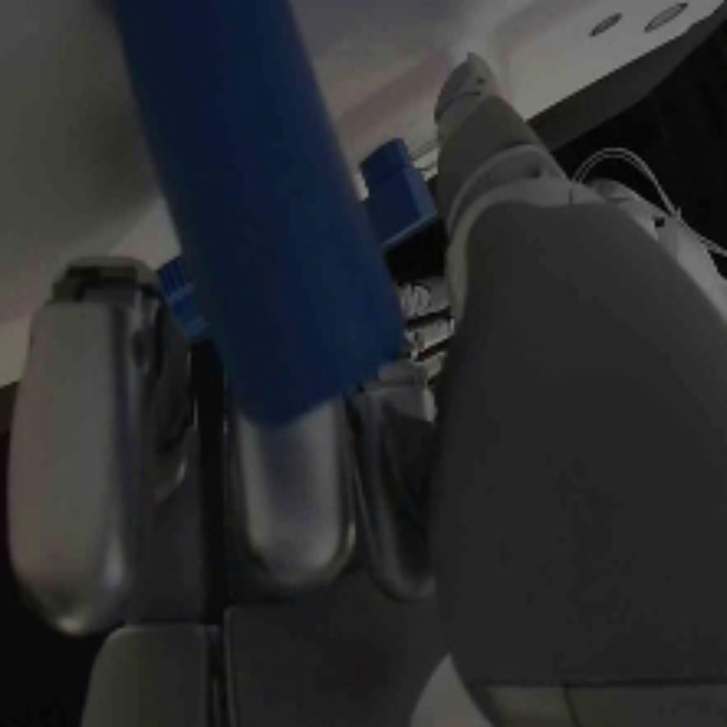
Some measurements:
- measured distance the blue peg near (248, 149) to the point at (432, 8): 8 centimeters
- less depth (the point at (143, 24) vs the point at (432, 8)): the point at (143, 24)
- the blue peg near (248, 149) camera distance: 3 centimeters
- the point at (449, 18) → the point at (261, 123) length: 9 centimeters
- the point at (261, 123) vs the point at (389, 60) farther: the point at (389, 60)
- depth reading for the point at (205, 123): 3 centimeters
